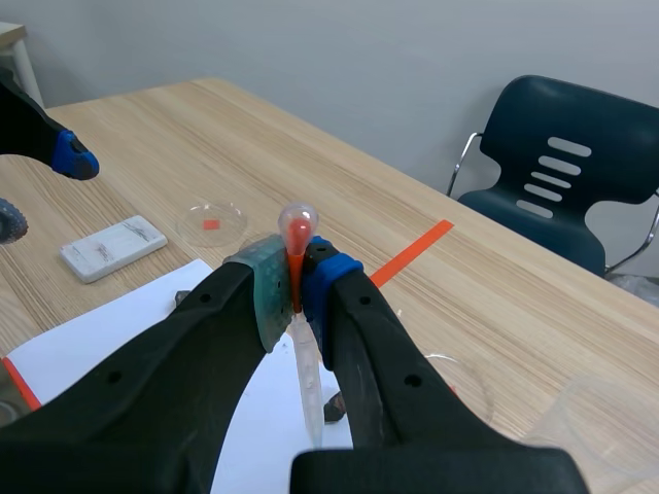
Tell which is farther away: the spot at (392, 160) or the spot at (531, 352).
the spot at (392, 160)
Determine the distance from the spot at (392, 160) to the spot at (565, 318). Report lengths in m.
about 0.942 m
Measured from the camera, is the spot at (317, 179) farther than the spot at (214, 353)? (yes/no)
yes
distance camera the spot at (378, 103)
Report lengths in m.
about 1.238 m
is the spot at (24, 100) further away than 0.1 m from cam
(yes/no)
yes
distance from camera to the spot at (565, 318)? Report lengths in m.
about 0.498 m
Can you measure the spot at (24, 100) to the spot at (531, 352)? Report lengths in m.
about 0.511 m
